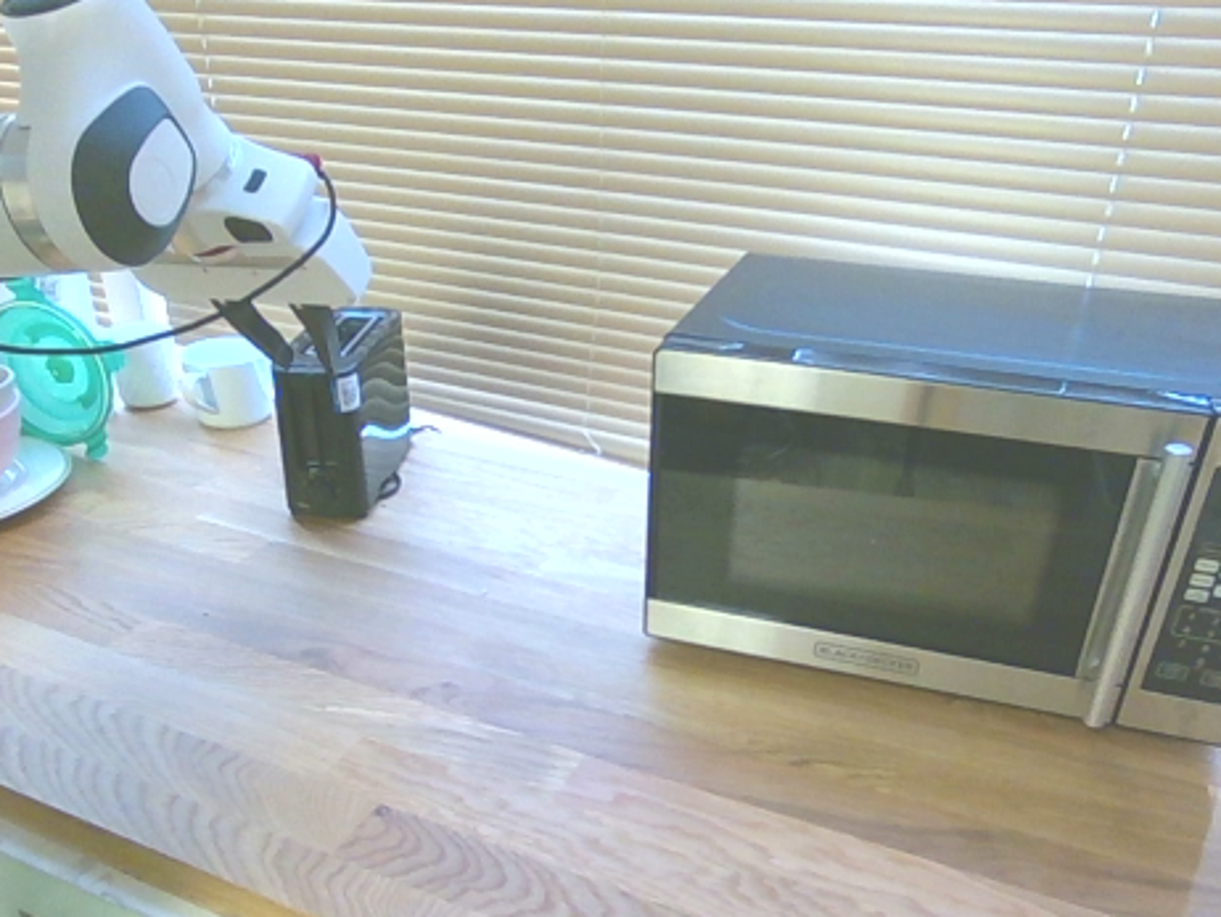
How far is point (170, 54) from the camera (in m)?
0.649
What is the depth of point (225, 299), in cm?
83.9
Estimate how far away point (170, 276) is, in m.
0.817
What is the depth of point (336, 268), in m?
0.751
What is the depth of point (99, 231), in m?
0.603
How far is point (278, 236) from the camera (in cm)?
71.6
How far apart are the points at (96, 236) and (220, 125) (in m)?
0.150
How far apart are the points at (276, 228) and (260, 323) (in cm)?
17.6
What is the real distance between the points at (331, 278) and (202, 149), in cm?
11.7
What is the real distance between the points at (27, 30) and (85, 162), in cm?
8.7
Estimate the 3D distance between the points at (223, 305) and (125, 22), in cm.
25.5
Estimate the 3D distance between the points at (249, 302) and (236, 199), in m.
0.154
